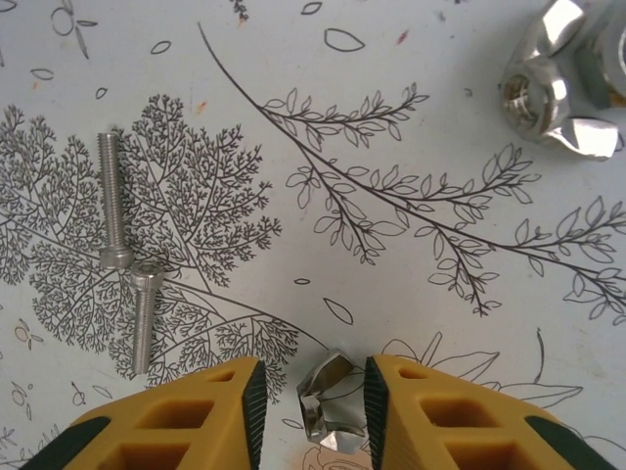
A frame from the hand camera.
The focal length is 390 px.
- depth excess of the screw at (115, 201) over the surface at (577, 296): 2.4 cm
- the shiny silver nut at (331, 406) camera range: 9.9 cm
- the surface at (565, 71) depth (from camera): 6.5 cm
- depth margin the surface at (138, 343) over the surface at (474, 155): 3.4 cm
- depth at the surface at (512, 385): 8.4 cm
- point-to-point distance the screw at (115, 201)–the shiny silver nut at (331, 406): 7.8 cm
